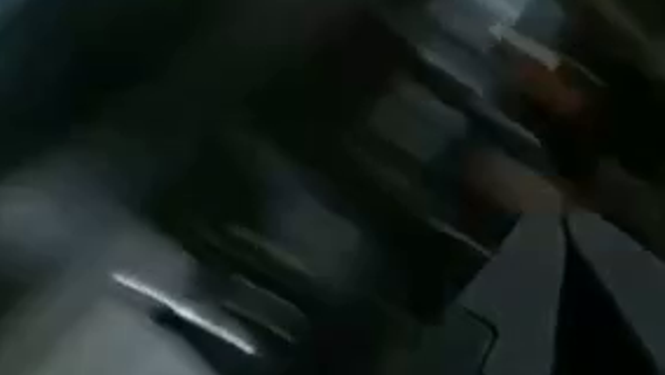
**Is distance camera to pixel (x=429, y=369) smaller than 0.042 m? Return a boolean.**
False

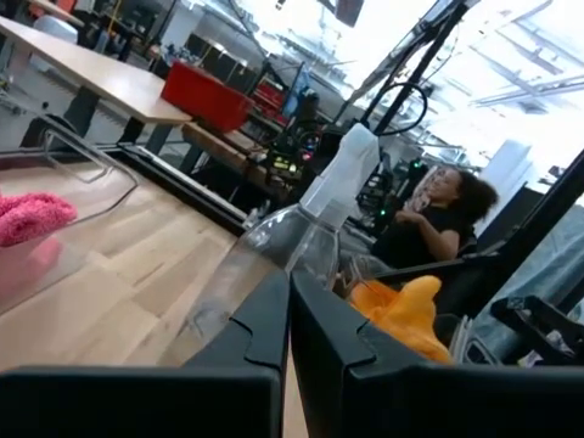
**Is distance camera to pixel (x=22, y=359) smaller than 0.4 m? Return a boolean.**
True

